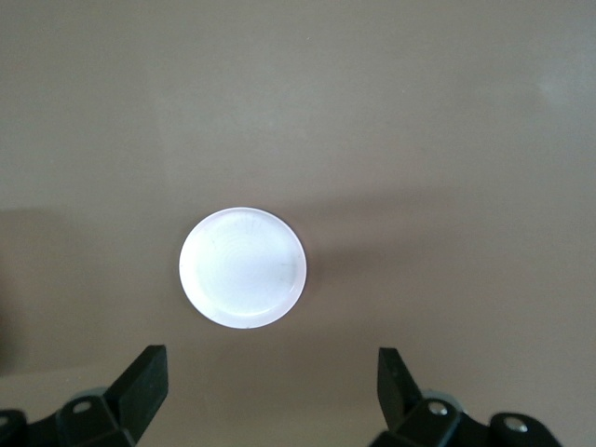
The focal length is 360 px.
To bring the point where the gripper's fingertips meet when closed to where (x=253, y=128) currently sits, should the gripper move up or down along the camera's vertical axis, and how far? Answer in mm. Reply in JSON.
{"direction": "up", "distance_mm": 197}

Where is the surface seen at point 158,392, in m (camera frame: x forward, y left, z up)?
(0.141, 0.056, -0.066)

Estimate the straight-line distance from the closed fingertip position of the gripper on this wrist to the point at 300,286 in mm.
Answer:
374

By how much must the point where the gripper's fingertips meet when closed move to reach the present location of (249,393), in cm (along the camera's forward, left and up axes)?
(42.2, 7.3, -21.5)

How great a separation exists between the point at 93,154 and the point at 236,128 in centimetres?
20.7

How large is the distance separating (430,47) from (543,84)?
6.78 inches

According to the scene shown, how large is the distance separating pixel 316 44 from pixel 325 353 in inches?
18.14

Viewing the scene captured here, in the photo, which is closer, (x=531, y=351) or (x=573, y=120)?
(x=573, y=120)

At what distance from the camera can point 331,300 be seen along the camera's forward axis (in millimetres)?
559

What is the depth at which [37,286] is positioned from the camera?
0.543 meters

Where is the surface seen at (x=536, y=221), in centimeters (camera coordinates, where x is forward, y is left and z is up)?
(54.5, -36.1, 0.6)

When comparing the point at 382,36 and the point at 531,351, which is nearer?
the point at 382,36

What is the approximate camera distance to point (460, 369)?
0.588 meters

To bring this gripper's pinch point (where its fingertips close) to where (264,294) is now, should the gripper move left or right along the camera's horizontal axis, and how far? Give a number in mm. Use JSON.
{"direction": "left", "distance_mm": 43}

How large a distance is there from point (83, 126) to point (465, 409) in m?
0.741

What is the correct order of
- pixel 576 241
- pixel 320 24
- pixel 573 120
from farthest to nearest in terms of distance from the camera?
pixel 576 241 > pixel 573 120 > pixel 320 24

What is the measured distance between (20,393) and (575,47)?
0.987 meters

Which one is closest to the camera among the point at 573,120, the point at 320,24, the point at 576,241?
the point at 320,24

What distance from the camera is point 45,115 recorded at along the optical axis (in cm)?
49.7

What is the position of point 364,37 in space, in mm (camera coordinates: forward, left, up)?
(490, -88, 257)

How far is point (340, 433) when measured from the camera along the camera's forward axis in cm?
60.3

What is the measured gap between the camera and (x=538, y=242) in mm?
551

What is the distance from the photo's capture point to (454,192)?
0.533m

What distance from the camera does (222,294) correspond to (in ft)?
1.799

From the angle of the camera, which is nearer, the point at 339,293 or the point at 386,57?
the point at 386,57

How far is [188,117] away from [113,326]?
34.2 centimetres

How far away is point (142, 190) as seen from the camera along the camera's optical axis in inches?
20.48
